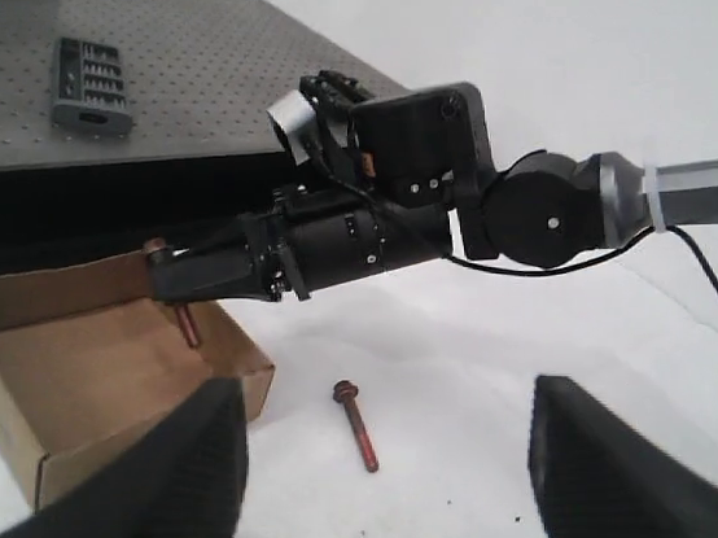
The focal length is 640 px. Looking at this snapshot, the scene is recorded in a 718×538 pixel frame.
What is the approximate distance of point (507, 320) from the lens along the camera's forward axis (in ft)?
2.147

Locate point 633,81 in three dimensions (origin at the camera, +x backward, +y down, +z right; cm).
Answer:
(-77.4, -23.1, 33.7)

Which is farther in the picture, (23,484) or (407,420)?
(407,420)

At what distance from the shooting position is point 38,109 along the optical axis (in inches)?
23.80

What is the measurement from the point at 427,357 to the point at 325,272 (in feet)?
0.720

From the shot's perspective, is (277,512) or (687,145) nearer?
(277,512)

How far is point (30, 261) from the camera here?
54.9cm

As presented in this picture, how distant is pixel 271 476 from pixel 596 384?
34.0 cm

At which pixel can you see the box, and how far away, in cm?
(96, 354), 45.9 cm

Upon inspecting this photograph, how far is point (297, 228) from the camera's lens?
14.53 inches

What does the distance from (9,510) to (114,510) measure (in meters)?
0.337

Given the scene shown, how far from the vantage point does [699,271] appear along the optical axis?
30.29 inches

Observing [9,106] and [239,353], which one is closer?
[239,353]

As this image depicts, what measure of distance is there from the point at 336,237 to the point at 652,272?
59.1 cm

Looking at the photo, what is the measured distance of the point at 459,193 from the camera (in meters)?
0.361

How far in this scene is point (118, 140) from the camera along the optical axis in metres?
0.607

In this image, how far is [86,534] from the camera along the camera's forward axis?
2.80 inches

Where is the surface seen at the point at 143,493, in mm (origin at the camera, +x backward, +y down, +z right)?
(-80, 27, -26)
